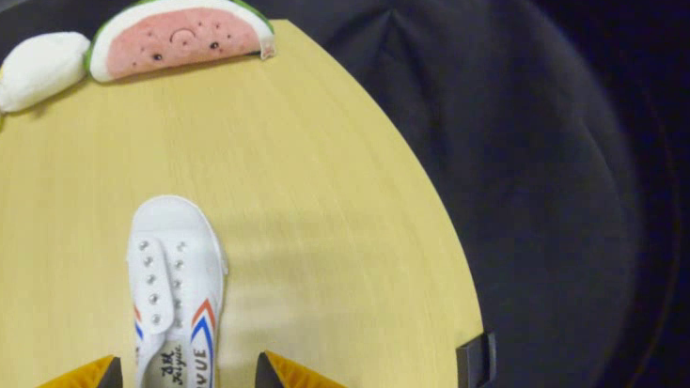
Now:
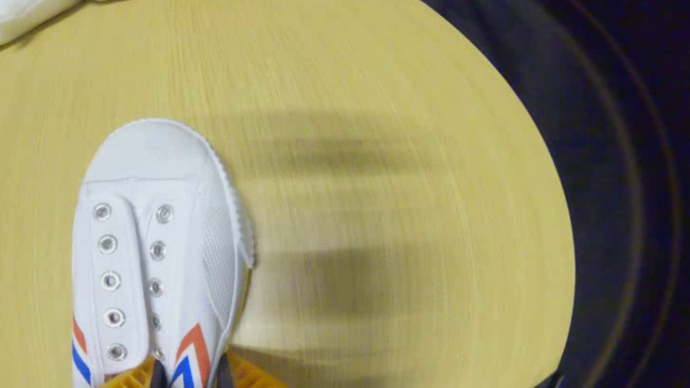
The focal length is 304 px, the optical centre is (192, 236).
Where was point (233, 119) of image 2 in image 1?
[212, 187]
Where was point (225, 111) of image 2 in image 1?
[206, 182]
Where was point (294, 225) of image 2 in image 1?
[253, 246]
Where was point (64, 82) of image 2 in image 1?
[84, 155]
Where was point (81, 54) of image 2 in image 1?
[93, 132]
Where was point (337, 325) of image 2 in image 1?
[286, 299]
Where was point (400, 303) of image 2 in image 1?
[323, 283]
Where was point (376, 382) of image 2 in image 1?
[321, 332]
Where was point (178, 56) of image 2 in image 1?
[170, 141]
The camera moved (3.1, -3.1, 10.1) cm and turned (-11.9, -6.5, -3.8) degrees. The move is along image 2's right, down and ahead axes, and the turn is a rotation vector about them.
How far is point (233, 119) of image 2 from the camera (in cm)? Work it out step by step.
In image 1: (212, 187)
Lens distortion: too large to triangulate
Estimated depth ≈ 15.6 cm
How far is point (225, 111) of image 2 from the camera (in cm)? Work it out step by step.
In image 1: (206, 182)
Lens distortion: too large to triangulate
Estimated depth ≈ 15.9 cm
